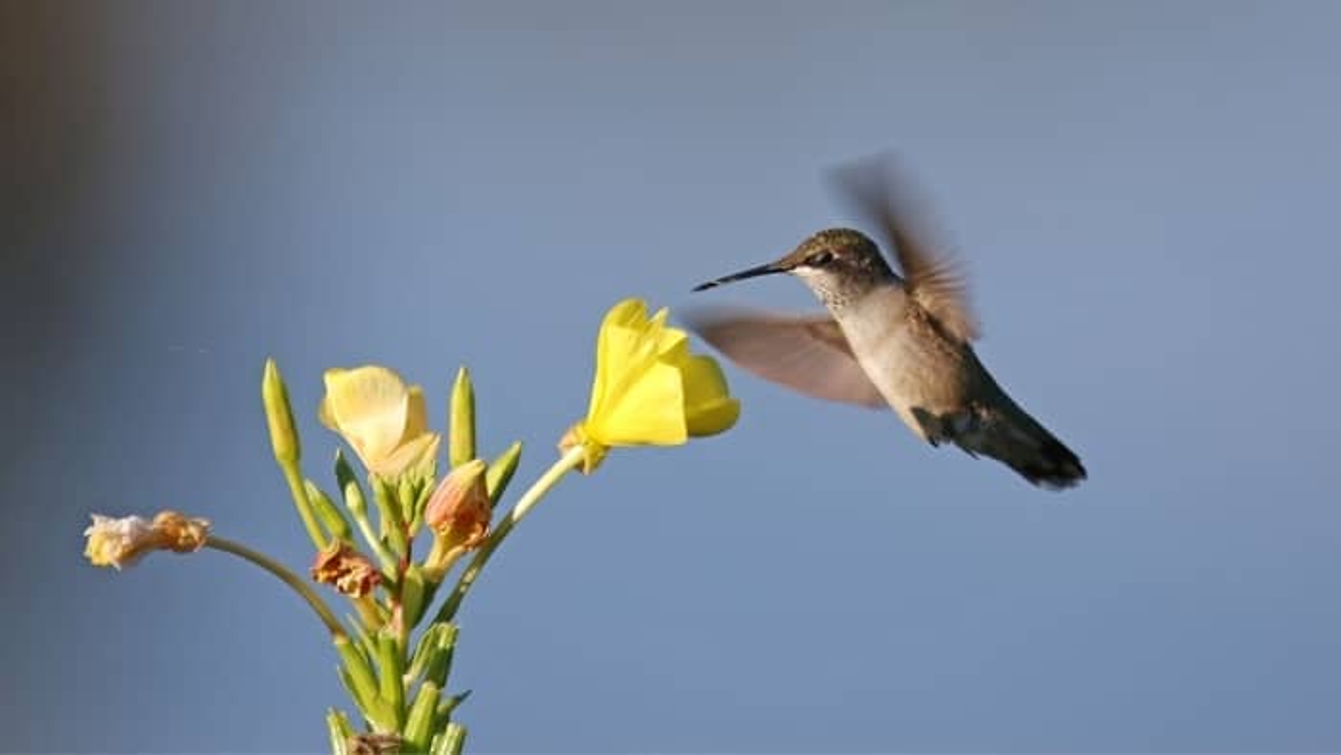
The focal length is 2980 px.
Q: Does the camera see the point at x=907, y=363 from a shorter distance than the point at x=658, y=407?
A: No.
Q: Give the depth of the green stem located at x=506, y=527 relative to the camera. [meters]
A: 0.419 meters.
Q: What's the camera depth reading for the point at x=702, y=416 in meters?
A: It's 0.428 meters away.
Q: Depth reading at the yellow flower located at x=648, y=388 in meters?
A: The depth is 0.425 meters.
Q: Estimate depth: the point at x=987, y=420. [meters]
A: The camera is 0.622 meters from the point at x=987, y=420.
Q: I want to know how far the green stem located at x=506, y=527 is from the yellow flower located at x=648, y=388. [meters]
A: Somewhere around 0.029 meters.
